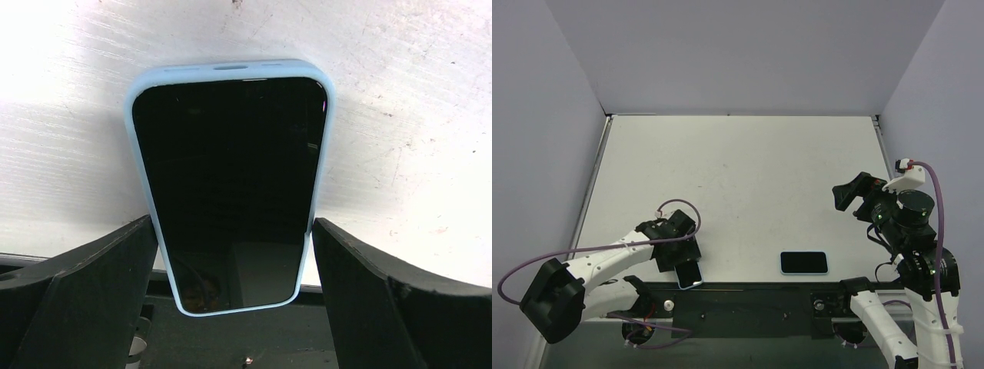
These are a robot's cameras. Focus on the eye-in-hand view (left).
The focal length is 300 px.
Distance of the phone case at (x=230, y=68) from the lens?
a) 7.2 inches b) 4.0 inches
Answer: b)
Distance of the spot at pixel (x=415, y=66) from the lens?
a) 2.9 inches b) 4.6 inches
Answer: b)
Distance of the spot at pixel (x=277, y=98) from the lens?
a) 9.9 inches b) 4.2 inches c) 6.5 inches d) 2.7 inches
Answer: b)
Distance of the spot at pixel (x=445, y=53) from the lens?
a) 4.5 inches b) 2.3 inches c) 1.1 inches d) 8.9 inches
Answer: a)
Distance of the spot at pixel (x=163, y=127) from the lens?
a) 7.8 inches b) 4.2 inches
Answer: b)
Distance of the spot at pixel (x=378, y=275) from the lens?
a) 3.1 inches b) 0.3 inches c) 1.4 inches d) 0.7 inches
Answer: a)
